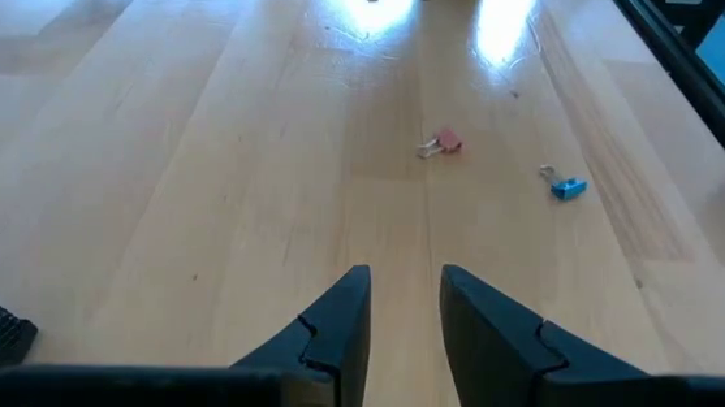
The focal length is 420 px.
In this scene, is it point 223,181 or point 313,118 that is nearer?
point 223,181

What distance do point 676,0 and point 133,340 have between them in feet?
2.365

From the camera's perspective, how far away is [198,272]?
0.614 feet

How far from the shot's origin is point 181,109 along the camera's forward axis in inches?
10.33

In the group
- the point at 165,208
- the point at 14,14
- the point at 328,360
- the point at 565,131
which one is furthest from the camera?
the point at 14,14

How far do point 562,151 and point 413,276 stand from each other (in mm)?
134

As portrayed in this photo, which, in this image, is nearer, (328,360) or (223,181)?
(328,360)

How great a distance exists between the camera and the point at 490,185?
0.234m

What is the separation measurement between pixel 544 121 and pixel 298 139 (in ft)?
0.521

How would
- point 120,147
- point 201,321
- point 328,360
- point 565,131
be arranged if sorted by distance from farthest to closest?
point 565,131 > point 120,147 > point 201,321 > point 328,360

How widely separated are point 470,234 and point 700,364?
0.107m

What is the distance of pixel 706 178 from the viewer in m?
0.248

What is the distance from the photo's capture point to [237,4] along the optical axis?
35.9cm

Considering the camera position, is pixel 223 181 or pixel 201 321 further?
pixel 223 181

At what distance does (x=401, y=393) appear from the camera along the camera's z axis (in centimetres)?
15.8

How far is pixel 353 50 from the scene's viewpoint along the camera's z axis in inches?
12.58

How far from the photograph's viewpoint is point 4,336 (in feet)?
0.493

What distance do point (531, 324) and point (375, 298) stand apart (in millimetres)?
117

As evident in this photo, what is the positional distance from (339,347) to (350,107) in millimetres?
225

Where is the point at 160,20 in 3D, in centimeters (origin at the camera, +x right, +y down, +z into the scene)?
(-16.1, -14.6, 33.5)

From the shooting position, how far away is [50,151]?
0.759 ft

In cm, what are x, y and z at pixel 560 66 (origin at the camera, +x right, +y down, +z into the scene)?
(14.9, -10.3, 32.0)

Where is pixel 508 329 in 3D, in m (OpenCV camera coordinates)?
(0.024, 0.021, 0.070)
